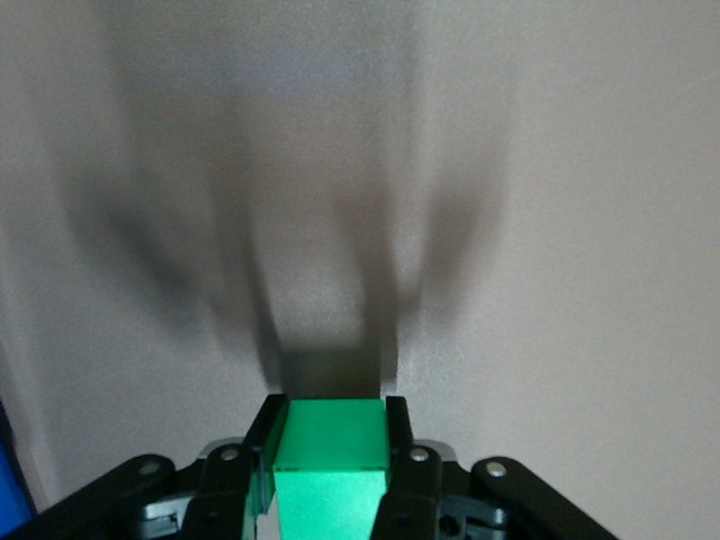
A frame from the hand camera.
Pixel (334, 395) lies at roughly 16.6 cm from the camera.
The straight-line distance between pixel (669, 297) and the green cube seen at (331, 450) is 12.7 cm.
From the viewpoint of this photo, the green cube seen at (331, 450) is 12.7 cm away.
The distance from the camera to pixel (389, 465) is 12.2 cm.
